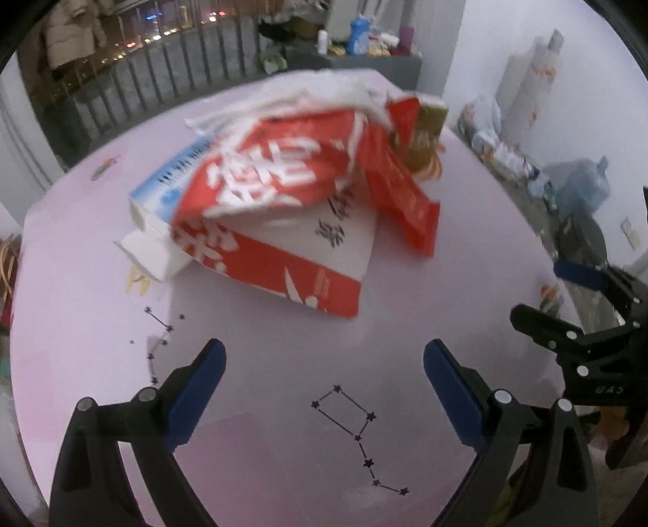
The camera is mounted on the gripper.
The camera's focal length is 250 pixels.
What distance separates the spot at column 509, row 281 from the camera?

6.7 in

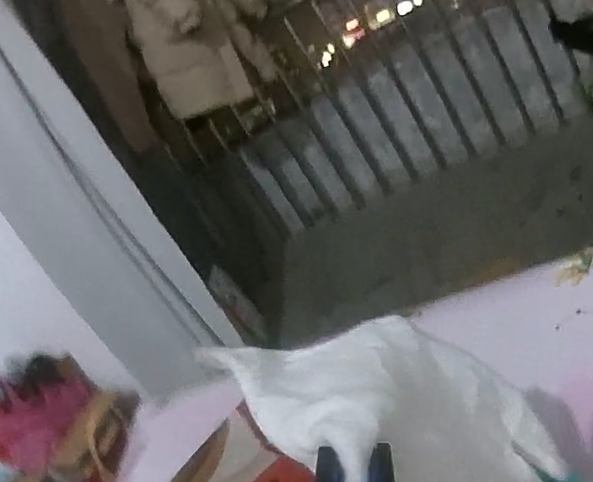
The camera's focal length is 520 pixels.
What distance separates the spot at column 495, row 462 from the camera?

5.6 in

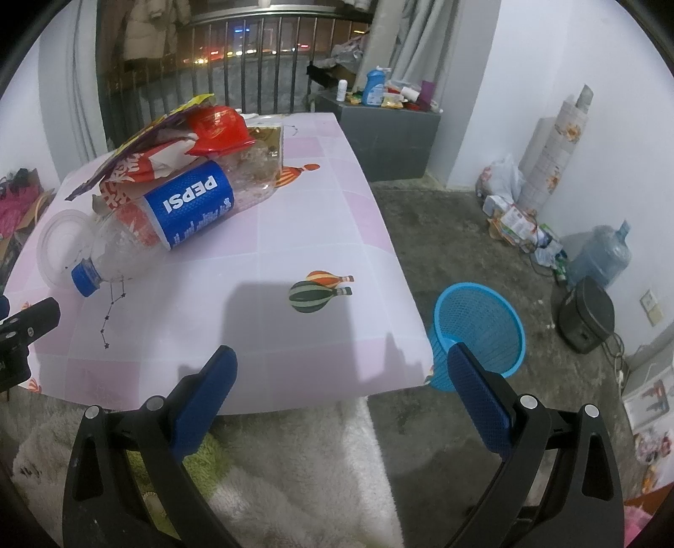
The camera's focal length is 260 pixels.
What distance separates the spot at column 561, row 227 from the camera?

42.9 in

